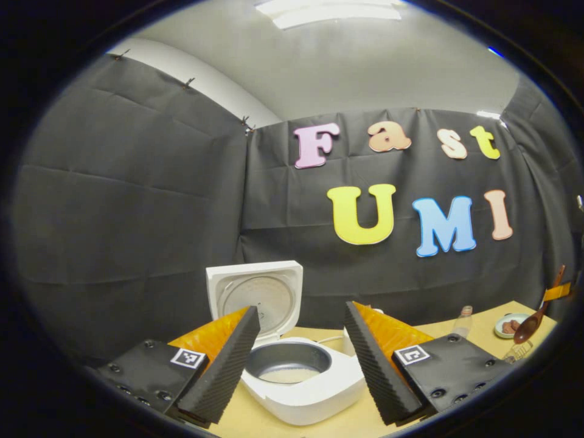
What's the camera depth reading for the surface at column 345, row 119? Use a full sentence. In camera coordinates, the surface at column 345, row 119 has a depth of 1099 mm.
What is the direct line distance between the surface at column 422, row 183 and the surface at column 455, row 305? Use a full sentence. Between the surface at column 422, row 183 and the surface at column 455, row 305, the distance is 744 mm.
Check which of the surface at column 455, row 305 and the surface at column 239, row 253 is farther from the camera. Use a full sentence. Of the surface at column 455, row 305 and the surface at column 239, row 253, the camera is farther from the surface at column 239, row 253.
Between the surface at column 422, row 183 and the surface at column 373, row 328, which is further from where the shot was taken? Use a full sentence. Out of the surface at column 373, row 328 and the surface at column 422, row 183, the one further from the camera is the surface at column 422, row 183.
